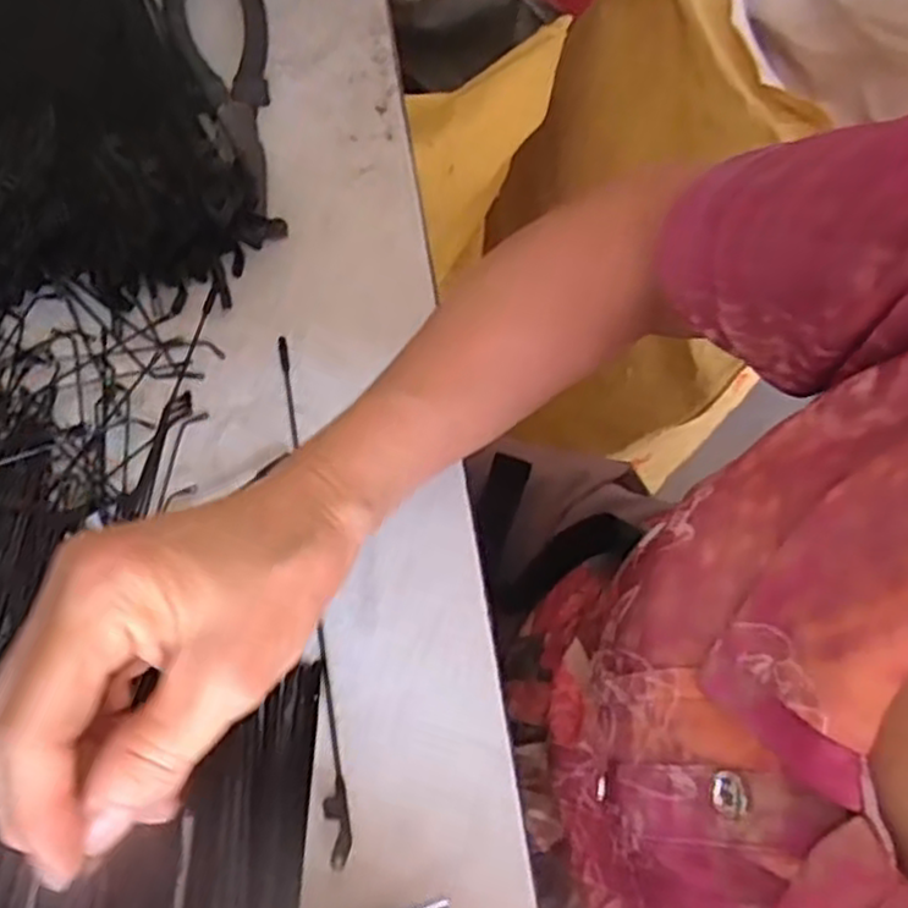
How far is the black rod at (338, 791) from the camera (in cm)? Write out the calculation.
Endpoints: (276, 342), (345, 858)
Physical span: about 20.5 cm
Span in the image = sqrt((345 - 276)^2 + (858 - 342)^2) = 521 px
Focal length: about 850 px
Depth = focal length * physical span / span in the image = 850 * 20.5 / 521 = 33.4 cm
